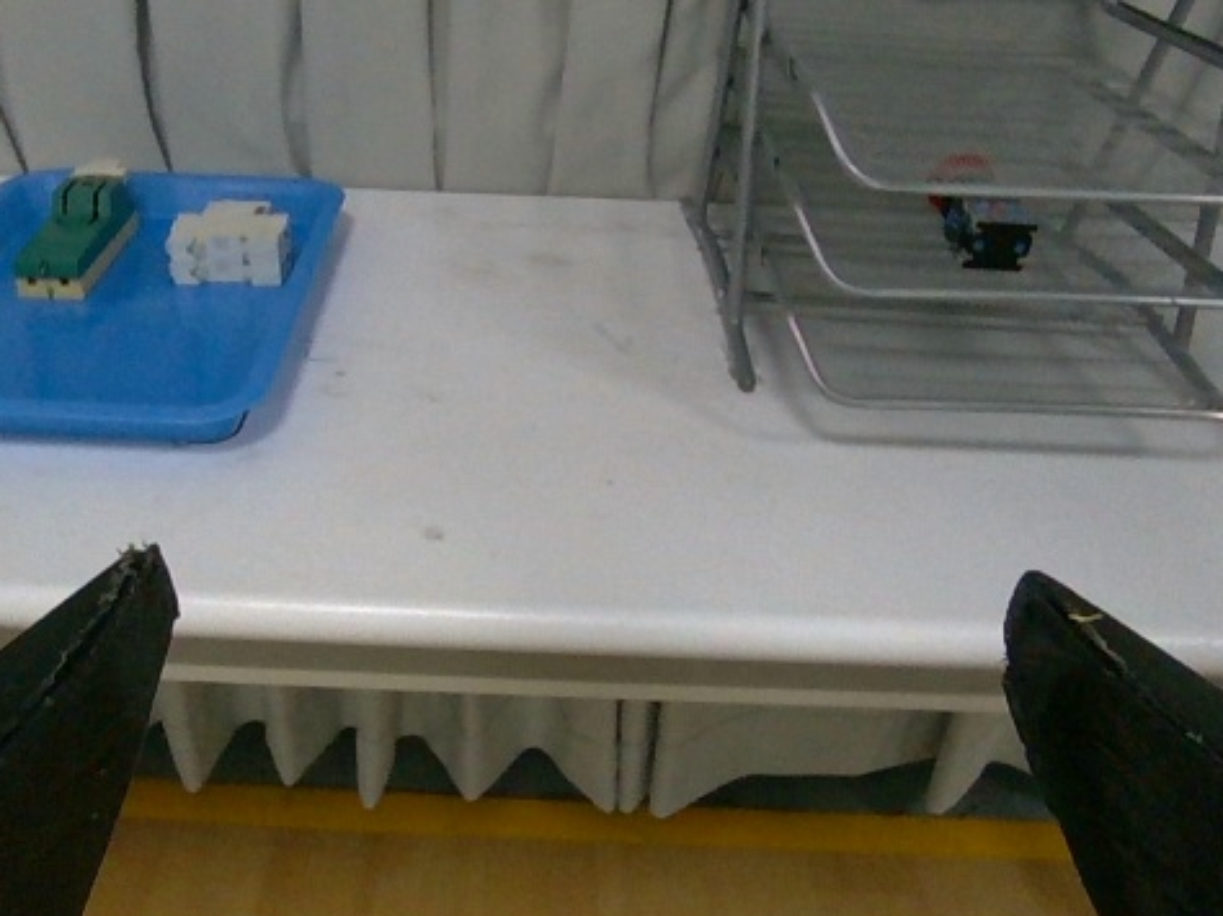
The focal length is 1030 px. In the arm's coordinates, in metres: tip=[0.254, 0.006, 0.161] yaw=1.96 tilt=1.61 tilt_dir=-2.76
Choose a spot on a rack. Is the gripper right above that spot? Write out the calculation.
Rack: pixel (878, 181)
Spot straight below the gripper: below the picture
Gap right in the picture ≈ 0.180 m
Gap up in the picture ≈ 0.371 m
Picture right, in the arm's axes = (cos(yaw), sin(yaw)) = (cos(1.96), sin(1.96)) = (-0.379, 0.925)
Picture up, in the arm's axes = (-sin(yaw), cos(yaw)) = (-0.925, -0.379)
Move = gap right * picture right + gap up * picture up = 0.180 * (-0.379, 0.925) + 0.371 * (-0.925, -0.379) = (-0.411, 0.026) m
Goal = tip + move = (0.254, 0.006) + (-0.411, 0.026) = (-0.157, 0.032) m
Distance to move = sqrt((-0.411)^2 + 0.026^2) = 0.412 m
Lined up (within 0.02 m)? 0.412 >= 0.02, so no
